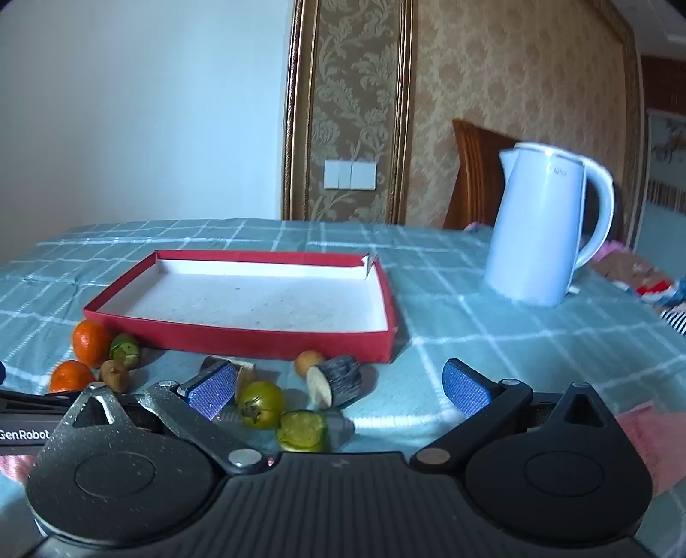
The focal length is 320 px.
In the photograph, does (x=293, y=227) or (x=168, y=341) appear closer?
(x=168, y=341)

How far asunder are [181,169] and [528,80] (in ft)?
4.990

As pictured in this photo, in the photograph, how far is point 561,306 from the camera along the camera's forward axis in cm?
40.6

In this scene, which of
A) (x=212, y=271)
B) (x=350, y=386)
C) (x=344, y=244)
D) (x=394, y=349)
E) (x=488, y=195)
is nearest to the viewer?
(x=350, y=386)

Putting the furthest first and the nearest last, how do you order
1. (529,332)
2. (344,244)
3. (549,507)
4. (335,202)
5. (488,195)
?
(488,195) > (335,202) > (344,244) > (529,332) > (549,507)

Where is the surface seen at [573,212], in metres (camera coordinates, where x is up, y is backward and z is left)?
(0.105, -0.363, -0.337)

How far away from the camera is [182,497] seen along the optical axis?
0.041 m

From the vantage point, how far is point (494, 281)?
1.467ft

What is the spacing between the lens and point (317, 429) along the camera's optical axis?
6.66 inches

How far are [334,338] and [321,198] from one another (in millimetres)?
770

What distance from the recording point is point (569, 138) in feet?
4.276

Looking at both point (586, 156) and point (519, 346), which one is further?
point (586, 156)

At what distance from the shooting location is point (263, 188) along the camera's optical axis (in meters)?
0.970

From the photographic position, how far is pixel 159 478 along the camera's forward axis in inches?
1.74

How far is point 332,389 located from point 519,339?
239mm

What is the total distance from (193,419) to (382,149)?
3.378 feet

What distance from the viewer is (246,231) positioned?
2.070 feet

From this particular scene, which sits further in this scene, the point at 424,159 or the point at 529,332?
the point at 424,159

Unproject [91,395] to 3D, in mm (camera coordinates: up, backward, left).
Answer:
(-32, -69, 73)

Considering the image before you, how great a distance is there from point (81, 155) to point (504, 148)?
5.130 ft

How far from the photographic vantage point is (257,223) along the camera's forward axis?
698 millimetres

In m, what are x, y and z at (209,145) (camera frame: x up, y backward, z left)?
(0.432, -0.866, 0.404)

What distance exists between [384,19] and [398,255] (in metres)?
0.848
